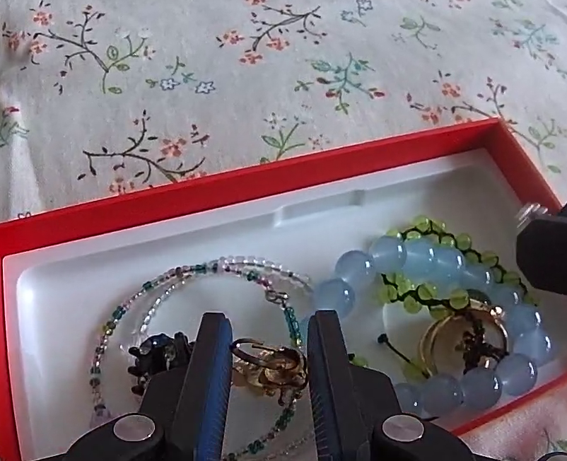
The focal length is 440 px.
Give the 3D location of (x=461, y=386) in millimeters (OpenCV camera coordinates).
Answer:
(48, 43, 130)

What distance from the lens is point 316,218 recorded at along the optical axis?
0.554 ft

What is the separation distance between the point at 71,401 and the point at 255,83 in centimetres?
17.0

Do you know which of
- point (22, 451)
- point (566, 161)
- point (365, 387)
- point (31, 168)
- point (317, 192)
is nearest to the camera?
point (365, 387)

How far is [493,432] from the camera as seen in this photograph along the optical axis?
0.165 metres

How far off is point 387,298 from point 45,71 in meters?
0.200

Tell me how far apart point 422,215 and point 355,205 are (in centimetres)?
2.3

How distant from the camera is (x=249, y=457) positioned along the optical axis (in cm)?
12.8

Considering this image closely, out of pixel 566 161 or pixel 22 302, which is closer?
pixel 22 302

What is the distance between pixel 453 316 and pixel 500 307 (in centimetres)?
1.7

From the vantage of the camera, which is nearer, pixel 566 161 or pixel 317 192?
pixel 317 192

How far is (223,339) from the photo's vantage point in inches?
4.31

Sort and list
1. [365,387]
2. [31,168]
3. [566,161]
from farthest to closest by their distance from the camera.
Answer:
[566,161]
[31,168]
[365,387]

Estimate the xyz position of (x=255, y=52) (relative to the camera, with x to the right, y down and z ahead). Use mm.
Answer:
(-14, -91, 256)

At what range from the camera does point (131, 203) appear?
0.149 metres

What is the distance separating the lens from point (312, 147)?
22.8 centimetres

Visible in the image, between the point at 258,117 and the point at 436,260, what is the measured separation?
0.375 ft

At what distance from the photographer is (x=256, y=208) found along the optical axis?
6.45 inches

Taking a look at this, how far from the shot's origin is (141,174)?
21.2 cm

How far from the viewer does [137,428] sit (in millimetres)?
79

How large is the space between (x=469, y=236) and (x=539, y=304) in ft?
0.110

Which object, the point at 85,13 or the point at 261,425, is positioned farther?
the point at 85,13

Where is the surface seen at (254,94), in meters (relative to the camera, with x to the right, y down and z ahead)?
(-0.014, -0.064, 0.240)
